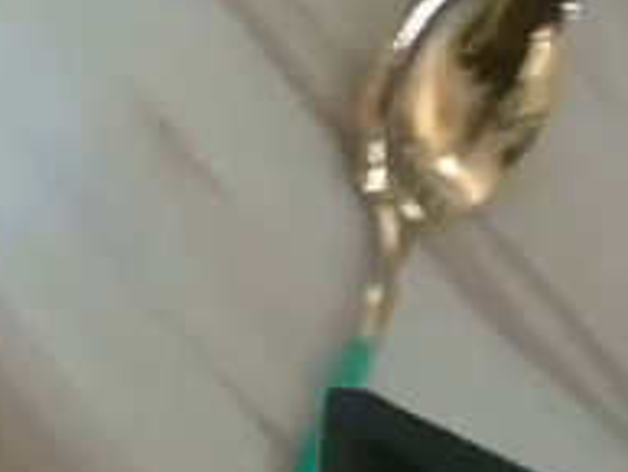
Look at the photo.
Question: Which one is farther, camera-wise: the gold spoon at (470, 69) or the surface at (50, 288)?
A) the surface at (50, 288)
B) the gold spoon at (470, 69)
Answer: B

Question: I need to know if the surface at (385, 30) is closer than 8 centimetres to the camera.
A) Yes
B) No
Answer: B

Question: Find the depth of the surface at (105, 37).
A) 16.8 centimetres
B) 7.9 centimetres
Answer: A

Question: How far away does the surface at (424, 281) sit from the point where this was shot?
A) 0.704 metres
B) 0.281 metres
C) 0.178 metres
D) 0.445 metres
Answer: C

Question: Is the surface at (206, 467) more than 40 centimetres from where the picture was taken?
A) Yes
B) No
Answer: B

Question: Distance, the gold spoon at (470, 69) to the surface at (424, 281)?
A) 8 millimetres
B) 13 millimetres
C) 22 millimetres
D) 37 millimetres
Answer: D

